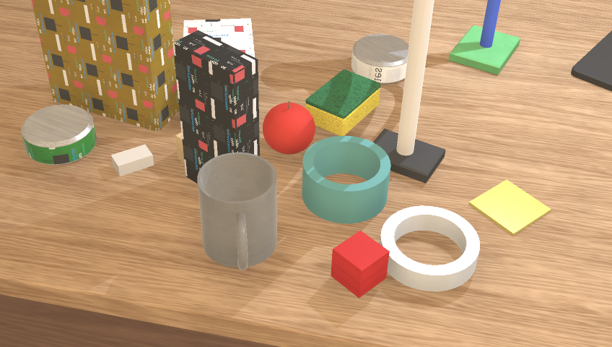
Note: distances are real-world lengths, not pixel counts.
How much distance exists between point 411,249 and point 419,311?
3.42 inches

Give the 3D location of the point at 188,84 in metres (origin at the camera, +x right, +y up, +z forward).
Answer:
(-0.125, 0.095, 0.848)

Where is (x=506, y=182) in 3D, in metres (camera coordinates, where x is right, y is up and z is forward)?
(0.238, -0.011, 0.947)

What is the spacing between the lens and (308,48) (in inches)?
46.37

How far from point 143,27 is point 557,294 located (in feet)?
1.77

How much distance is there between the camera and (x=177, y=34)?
1.20m

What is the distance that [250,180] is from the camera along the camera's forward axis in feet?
2.82

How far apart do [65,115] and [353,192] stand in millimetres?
376

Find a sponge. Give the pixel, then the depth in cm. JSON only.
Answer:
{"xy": [343, 102], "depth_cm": 101.3}

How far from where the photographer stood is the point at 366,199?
2.869ft

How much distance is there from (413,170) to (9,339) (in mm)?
1105

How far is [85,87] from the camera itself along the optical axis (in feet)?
3.34

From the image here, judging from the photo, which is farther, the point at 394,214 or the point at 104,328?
the point at 104,328

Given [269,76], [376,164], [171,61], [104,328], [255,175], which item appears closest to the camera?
[255,175]

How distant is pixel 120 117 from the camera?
1.02 metres

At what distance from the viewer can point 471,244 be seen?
2.743ft

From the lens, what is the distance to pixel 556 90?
1.11m

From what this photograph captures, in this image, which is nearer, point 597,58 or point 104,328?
point 597,58

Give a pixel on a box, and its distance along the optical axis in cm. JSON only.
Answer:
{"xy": [215, 100], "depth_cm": 83.0}
